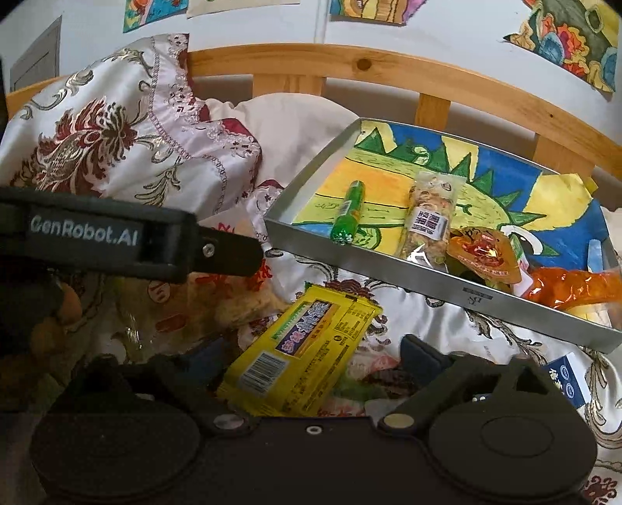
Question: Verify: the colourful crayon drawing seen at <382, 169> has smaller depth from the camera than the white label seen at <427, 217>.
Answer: no

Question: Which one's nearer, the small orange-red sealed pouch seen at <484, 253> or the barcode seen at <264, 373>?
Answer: the barcode

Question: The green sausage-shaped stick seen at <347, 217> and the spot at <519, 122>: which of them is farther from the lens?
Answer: the spot at <519, 122>

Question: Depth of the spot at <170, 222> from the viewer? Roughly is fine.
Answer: 8 cm

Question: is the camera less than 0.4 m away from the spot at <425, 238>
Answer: yes

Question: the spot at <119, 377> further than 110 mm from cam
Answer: no

